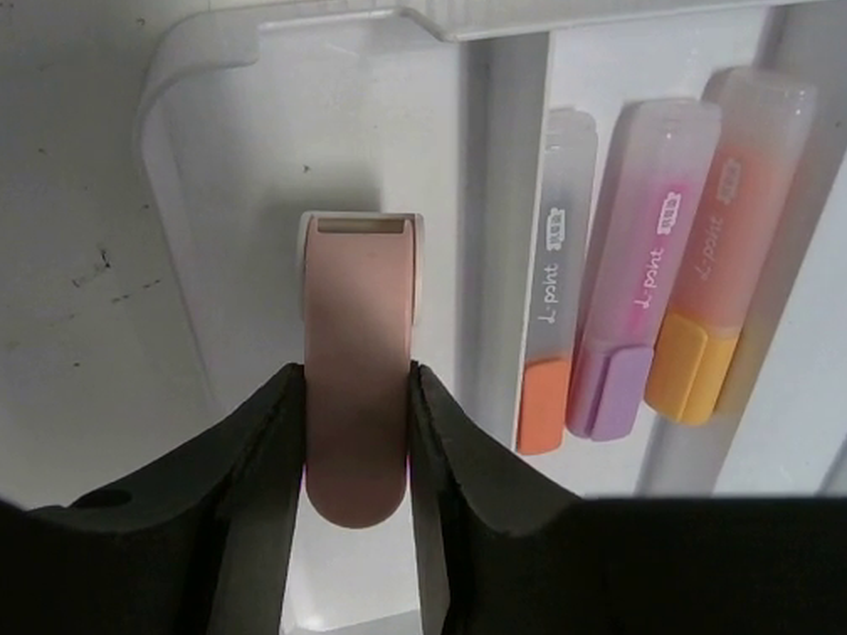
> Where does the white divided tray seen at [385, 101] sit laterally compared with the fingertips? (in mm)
right 6
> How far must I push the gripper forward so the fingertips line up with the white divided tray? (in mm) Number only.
56
